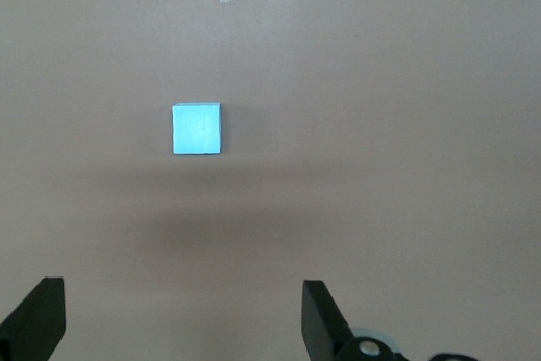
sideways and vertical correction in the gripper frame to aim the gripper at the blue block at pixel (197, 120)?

left: 0.7 centimeters; up: 5.0 centimeters

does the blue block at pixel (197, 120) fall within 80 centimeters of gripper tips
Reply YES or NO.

YES

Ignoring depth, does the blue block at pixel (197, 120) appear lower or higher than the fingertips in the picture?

higher

